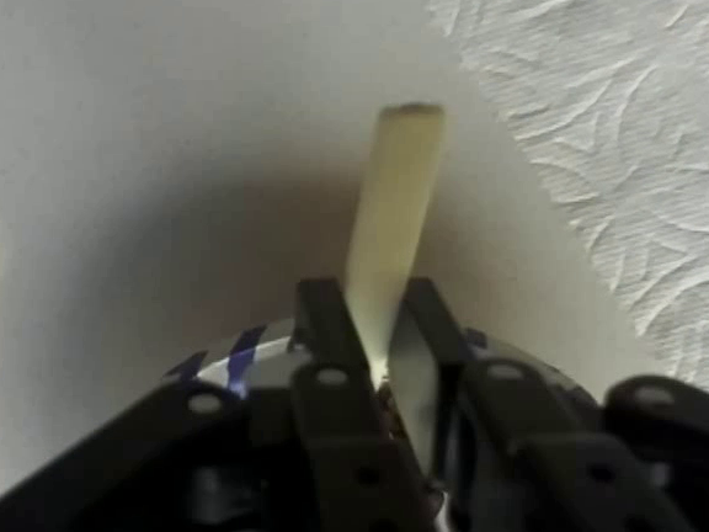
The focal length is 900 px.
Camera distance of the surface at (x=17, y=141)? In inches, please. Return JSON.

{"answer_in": 9.0}

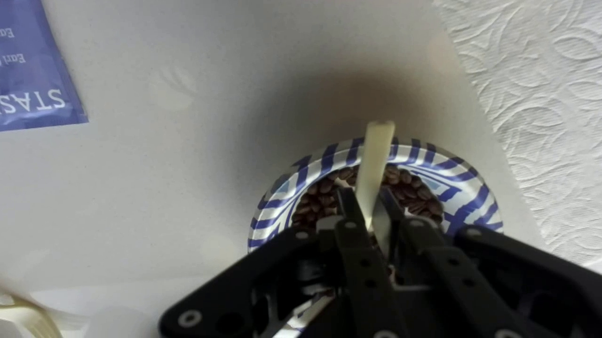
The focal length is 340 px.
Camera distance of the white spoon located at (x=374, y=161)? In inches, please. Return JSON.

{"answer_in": 6.0}

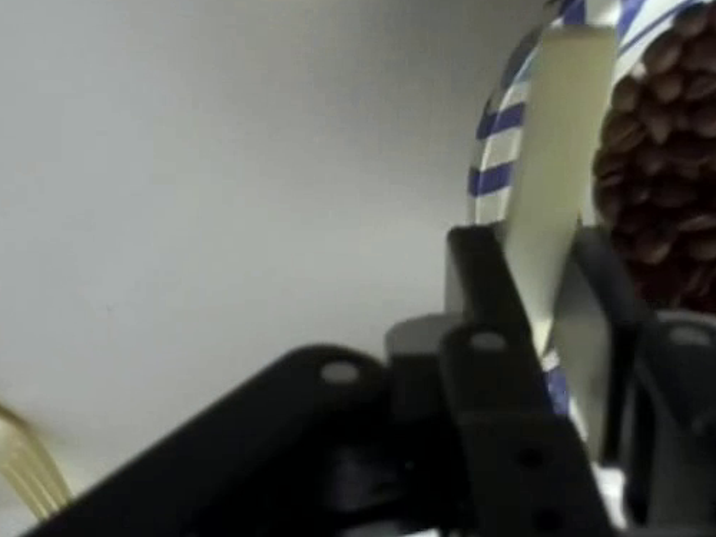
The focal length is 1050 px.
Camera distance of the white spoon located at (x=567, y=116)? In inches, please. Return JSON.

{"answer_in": 5.9}

